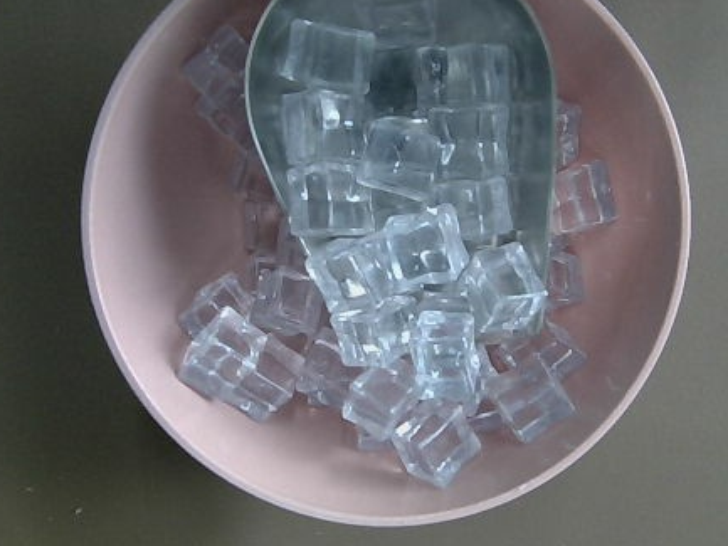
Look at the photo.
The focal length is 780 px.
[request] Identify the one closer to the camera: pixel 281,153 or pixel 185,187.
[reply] Pixel 281,153.
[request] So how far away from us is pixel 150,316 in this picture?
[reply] 28.6 cm.
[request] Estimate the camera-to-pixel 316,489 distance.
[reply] 28.0 cm.
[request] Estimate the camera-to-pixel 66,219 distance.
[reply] 35.0 cm.
